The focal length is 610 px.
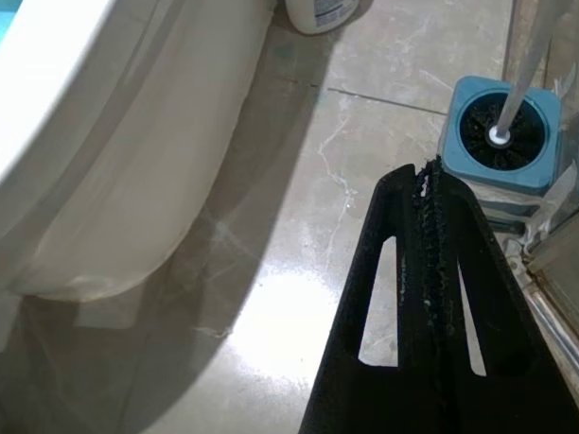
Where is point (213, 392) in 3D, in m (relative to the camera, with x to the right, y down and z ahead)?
(-0.081, 0.190, 0.669)

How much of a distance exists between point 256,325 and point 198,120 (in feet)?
0.758

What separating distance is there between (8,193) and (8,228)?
29 millimetres

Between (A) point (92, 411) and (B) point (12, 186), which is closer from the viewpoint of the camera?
(B) point (12, 186)

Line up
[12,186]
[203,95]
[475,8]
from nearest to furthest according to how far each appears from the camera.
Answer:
[12,186] < [203,95] < [475,8]

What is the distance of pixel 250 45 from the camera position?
0.719 metres

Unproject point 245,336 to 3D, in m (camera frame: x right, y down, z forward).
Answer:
(-0.047, 0.131, 0.680)

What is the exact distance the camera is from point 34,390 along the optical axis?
0.695m

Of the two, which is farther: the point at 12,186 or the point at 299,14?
the point at 299,14

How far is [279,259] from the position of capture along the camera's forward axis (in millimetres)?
696

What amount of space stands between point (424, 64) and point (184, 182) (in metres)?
0.334

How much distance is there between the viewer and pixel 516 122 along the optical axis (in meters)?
0.534

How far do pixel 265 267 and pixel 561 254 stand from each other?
32.2 centimetres

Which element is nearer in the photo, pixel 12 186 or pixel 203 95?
pixel 12 186

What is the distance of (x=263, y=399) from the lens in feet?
2.173

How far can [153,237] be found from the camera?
2.140 feet

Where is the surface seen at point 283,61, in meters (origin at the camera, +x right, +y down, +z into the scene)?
(-0.006, -0.195, 0.768)

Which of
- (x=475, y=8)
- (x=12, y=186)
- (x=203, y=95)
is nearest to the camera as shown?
(x=12, y=186)

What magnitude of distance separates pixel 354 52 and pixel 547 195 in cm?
34.0

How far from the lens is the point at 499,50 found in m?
0.751

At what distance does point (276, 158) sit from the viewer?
73.1cm

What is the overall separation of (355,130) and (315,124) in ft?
0.160

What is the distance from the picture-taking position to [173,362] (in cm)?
68.3
